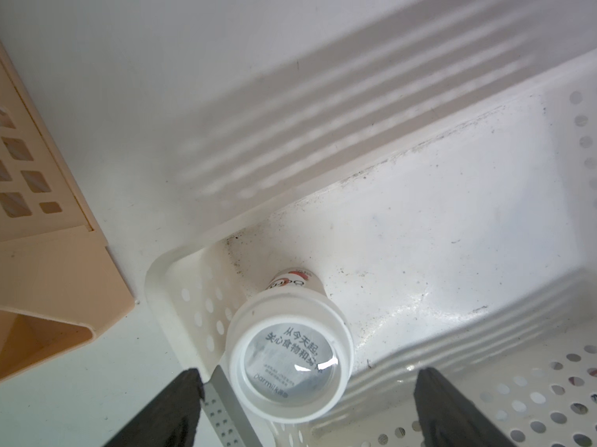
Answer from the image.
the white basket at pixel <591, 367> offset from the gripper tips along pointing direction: 6.9 centimeters.
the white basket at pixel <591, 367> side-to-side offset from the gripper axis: 20.8 centimeters right.
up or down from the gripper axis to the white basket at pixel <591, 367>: Down.
